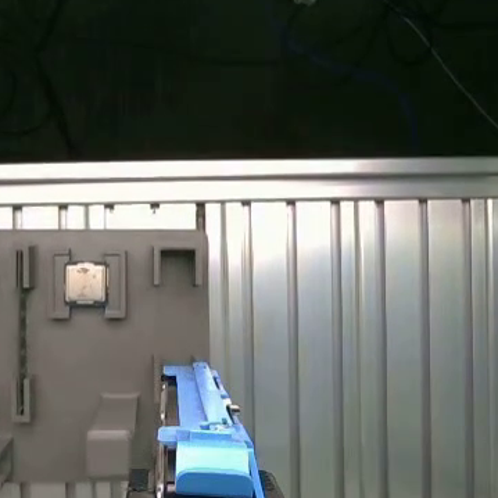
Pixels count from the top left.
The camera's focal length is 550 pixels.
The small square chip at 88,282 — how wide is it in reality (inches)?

I'd put it at 1.4 inches.

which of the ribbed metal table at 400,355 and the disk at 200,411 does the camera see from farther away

The ribbed metal table lies farther out.

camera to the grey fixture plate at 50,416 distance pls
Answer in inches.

Its depth is about 18.4 inches.

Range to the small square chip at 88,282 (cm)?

Close to 45.5 centimetres.

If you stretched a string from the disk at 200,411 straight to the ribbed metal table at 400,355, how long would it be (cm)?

Somewhere around 37.1 centimetres.

